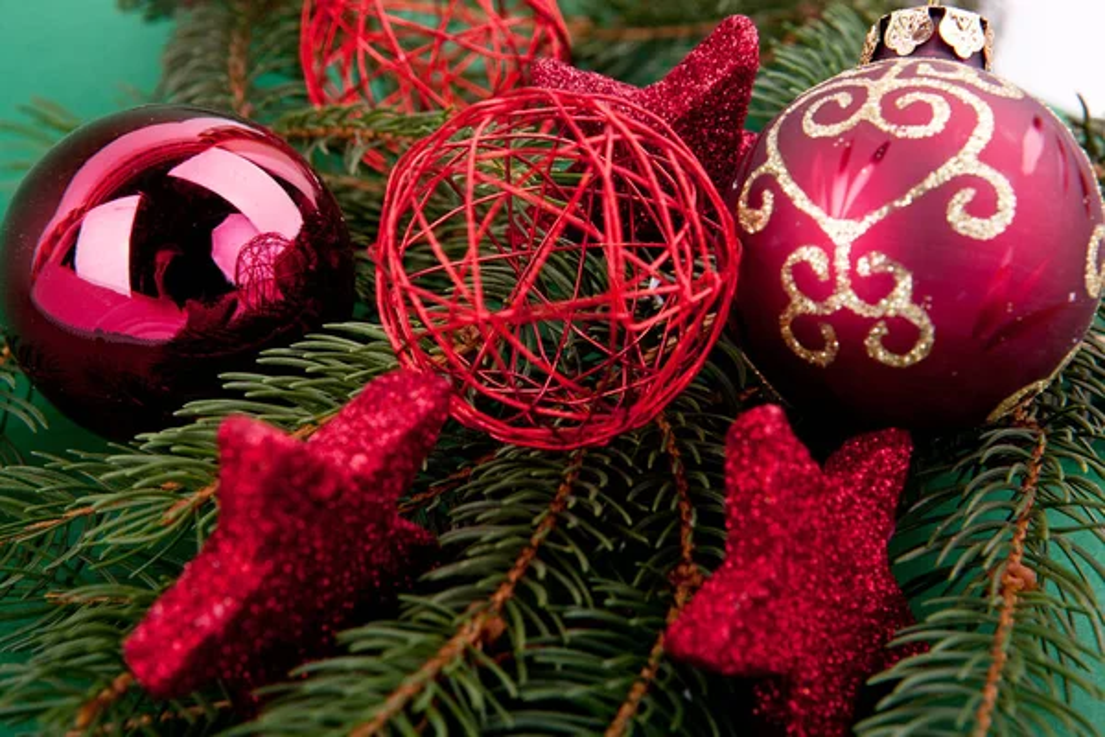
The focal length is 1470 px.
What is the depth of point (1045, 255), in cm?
21.4
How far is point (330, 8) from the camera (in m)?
0.296
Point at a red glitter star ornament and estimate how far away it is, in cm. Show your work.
Position in the image: (297, 542)
Edge pixels: (157, 697), (441, 380)
Size in pixels = sqrt((441 - 157)^2 + (697 - 380)^2) = 426 px
Real size: about 5.8 cm
Distance from the camera = focal length * real size / size in pixels = 1470 * 5.8 / 426 = 20.0 cm
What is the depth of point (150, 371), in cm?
24.7
